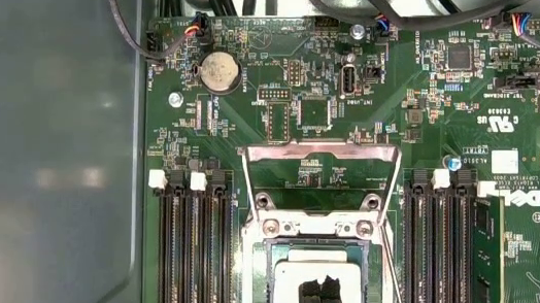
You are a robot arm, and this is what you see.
> Teleop here, how wide is the round coin battery so I can set the jaws? Answer in inches. Leave out the unit.
0.9
